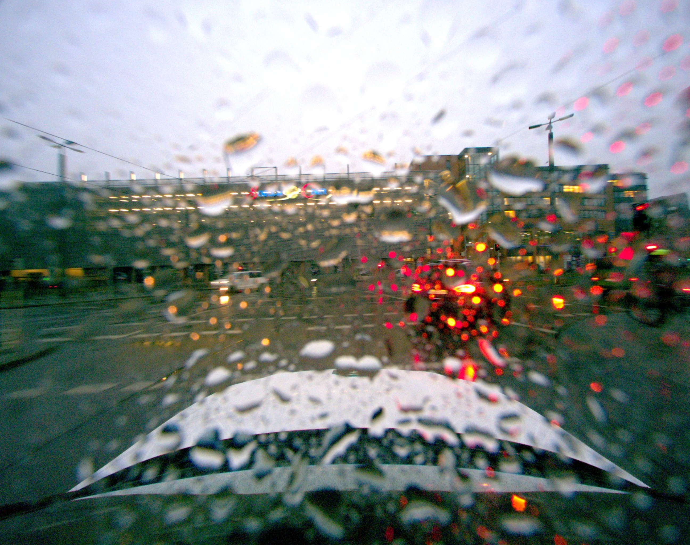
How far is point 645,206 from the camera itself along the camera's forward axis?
2168 centimetres

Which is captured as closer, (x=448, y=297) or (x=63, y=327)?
(x=448, y=297)

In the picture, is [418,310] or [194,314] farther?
[194,314]

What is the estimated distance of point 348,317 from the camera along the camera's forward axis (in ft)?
27.4

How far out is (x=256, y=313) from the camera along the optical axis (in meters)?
9.65

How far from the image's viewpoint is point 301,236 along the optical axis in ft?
185

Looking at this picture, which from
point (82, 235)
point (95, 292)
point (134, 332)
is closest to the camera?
point (134, 332)

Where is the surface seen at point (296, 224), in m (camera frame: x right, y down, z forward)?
(-11.74, -9.94, 56.48)

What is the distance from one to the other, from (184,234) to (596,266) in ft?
214

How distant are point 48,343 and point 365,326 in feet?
22.7

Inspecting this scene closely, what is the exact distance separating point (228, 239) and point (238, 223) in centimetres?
412

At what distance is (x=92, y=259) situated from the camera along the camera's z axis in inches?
2235

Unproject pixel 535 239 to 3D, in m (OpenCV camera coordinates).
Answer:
(45.32, -7.68, 62.92)

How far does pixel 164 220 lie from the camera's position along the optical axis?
6156 centimetres

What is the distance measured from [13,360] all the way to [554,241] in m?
26.1

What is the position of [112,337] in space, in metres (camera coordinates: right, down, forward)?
(-5.82, 1.61, 6.33)

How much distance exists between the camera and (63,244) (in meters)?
20.8

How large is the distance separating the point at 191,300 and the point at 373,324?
40627 millimetres

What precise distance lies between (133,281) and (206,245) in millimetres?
17868

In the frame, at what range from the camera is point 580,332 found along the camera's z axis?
5.89 meters

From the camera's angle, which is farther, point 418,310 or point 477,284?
point 418,310

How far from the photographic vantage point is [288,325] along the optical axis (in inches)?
285

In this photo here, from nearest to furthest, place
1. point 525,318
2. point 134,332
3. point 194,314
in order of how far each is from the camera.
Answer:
point 134,332 < point 525,318 < point 194,314
